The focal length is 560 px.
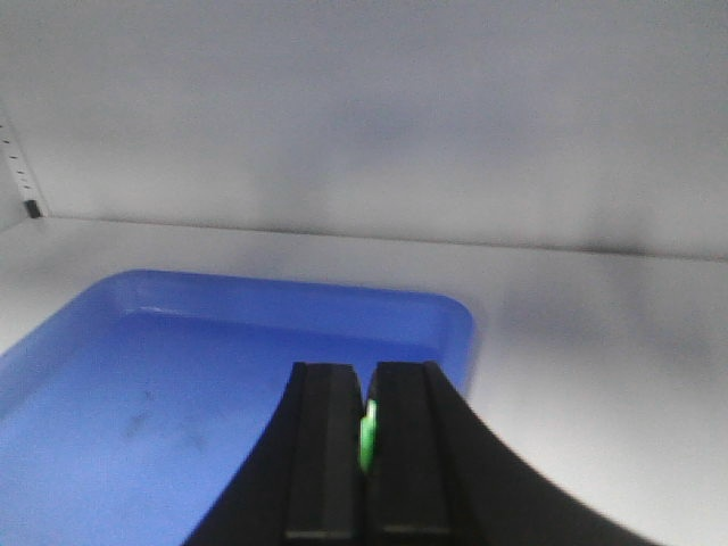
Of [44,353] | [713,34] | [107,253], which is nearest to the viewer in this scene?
[713,34]

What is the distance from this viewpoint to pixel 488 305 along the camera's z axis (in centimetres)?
43.5

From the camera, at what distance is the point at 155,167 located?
2.038ft

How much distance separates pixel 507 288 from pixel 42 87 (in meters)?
0.54

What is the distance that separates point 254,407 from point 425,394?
0.28 m

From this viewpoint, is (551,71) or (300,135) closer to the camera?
(551,71)

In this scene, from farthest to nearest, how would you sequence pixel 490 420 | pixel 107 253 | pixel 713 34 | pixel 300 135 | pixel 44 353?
pixel 107 253, pixel 300 135, pixel 44 353, pixel 713 34, pixel 490 420

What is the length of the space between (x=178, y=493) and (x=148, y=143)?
40.7cm

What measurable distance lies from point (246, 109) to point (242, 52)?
5.3 cm

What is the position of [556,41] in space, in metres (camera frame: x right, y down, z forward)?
(0.145, -0.159, 0.424)

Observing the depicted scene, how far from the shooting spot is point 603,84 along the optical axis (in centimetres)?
42.7

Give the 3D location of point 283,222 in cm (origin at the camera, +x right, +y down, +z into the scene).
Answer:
(-8.5, -3.4, 59.7)

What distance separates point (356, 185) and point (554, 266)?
0.648ft

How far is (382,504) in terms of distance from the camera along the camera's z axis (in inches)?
2.90

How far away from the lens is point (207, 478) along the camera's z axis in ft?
1.05

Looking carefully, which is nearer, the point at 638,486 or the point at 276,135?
the point at 638,486

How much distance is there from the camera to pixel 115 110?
60.1 cm

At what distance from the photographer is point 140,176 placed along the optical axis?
635 millimetres

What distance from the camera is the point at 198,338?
1.440ft

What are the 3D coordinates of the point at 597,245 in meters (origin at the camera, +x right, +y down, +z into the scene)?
(0.203, -0.008, 0.488)

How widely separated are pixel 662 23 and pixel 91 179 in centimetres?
59.6

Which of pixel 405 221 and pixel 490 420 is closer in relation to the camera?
pixel 490 420

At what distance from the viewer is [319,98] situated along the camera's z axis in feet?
1.68
